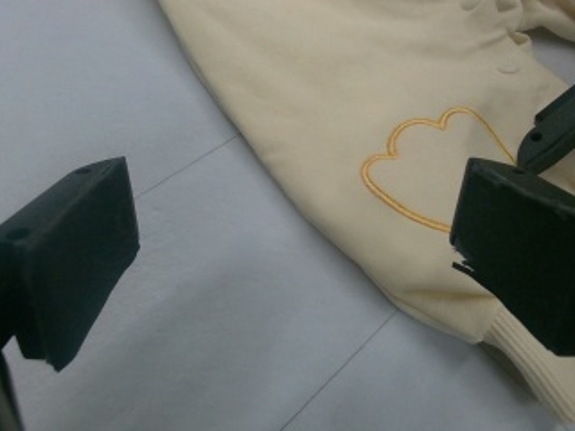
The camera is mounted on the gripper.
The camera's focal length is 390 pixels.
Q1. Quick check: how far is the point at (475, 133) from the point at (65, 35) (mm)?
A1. Straight line: 189 millimetres.

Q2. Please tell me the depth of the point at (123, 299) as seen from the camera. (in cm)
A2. Roughly 12.6 centimetres.

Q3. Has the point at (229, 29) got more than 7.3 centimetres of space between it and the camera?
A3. yep

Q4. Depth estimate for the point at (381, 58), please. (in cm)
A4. Looks like 18.4 centimetres.

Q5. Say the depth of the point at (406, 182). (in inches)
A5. Looks like 5.7 inches.

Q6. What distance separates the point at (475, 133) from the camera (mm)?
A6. 158 millimetres or so.

